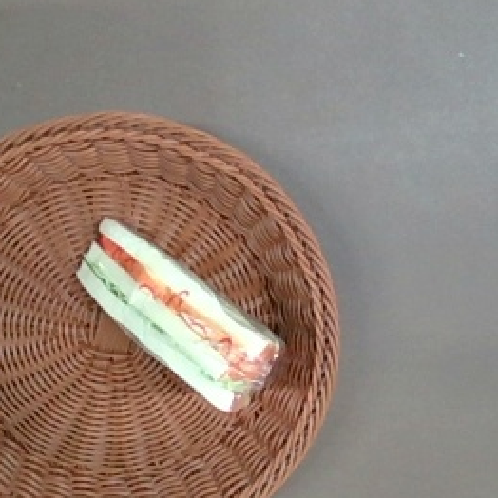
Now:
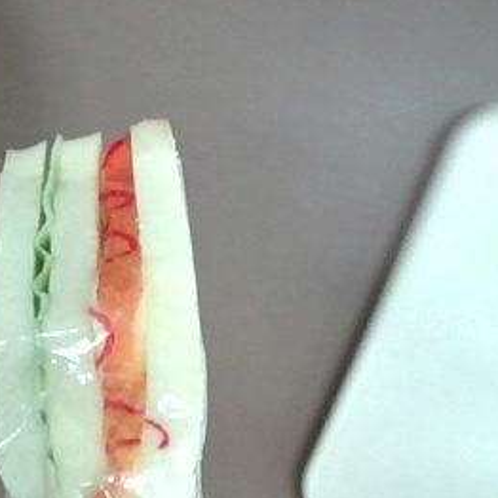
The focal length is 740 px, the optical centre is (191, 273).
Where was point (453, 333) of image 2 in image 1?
out of view
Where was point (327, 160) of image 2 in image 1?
out of view
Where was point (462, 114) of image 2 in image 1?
out of view
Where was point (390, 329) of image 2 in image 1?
out of view
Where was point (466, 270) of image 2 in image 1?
out of view
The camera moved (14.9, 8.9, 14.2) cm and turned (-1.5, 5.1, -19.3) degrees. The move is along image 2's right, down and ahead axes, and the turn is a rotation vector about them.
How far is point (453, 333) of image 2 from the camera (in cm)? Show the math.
Match in image 1: out of view, so can't triangulate
Depth by eye ≈ 42.8 cm
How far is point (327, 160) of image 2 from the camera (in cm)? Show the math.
Match in image 1: out of view, so can't triangulate
Depth by eye ≈ 40.8 cm
